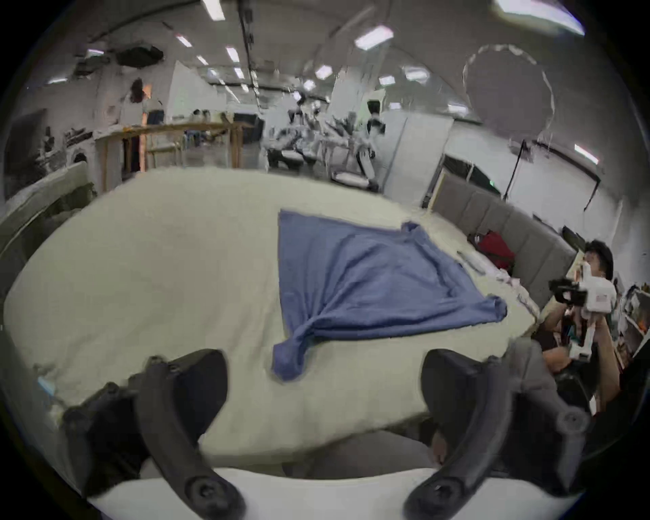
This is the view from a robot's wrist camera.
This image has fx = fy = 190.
Can you estimate how far the spot at (404, 141) is from the spot at (384, 181)?
A: 369 centimeters
B: 749 centimeters
C: 90 centimeters
D: 182 centimeters
Answer:
C
How far is the spot at (341, 369) from me, looking through this camera?
A: 46 centimeters
B: 32 centimeters
C: 22 centimeters
D: 66 centimeters
Answer:
C
Are the camera and the spot at (381, 349) separated by more than 50 centimeters?
A: Yes
B: No
Answer:
B
Is the spot at (286, 421) nearer the camera than the spot at (303, 297) is?
A: No
B: Yes
Answer:
B
